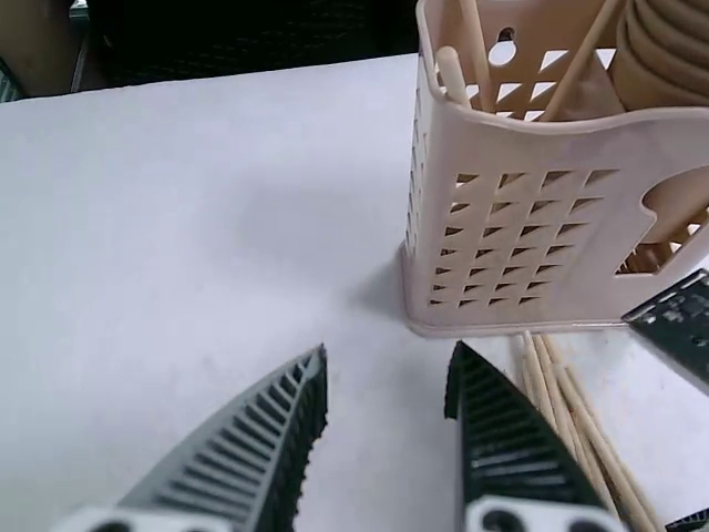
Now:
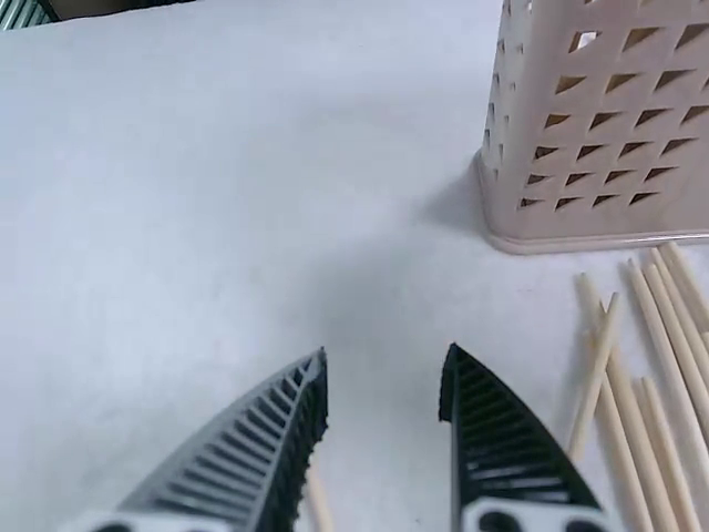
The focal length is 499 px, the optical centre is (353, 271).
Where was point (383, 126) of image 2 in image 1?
[319, 214]
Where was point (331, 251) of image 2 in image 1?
[273, 335]
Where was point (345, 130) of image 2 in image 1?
[283, 217]
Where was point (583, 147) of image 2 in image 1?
[481, 253]
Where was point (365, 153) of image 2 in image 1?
[302, 239]
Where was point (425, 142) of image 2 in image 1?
[357, 228]
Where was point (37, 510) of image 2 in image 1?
out of view
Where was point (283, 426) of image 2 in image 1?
on the gripper
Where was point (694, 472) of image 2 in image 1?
hidden
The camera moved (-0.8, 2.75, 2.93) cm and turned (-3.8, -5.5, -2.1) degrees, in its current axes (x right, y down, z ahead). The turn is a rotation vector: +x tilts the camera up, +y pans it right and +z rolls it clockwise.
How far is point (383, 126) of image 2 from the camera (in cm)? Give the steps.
Same point in image 1: (319, 214)
Lens distortion: small
Corrected for the turn = (319, 214) rotated by (3.8, 5.5, 2.1) degrees = (370, 180)
Disparity in y = 180 − 126 = 54 px
Pixels from centre = 180 − 271 = -91 px
Depth = (focal length × move down − pixels from centre × move ahead) ÷ disparity = (499 × 2.75 − (-91) × 2.93) ÷ 54 = (1372.25 − (-266.63)) ÷ 54 = 1638.88 ÷ 54 = 30.3 cm
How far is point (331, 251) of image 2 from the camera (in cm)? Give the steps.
Same point in image 1: (273, 335)
Lens distortion: small
Corrected for the turn = (273, 335) rotated by (3.8, 5.5, 2.1) degrees = (320, 299)
Disparity in y = 299 − 251 = 48 px
Pixels from centre = 299 − 271 = 28 px
Depth = (focal length × move down − pixels from centre × move ahead) ÷ disparity = (499 × 2.75 − 28 × 2.93) ÷ 48 = (1372.25 − 82.04) ÷ 48 = 1290.21 ÷ 48 = 26.9 cm
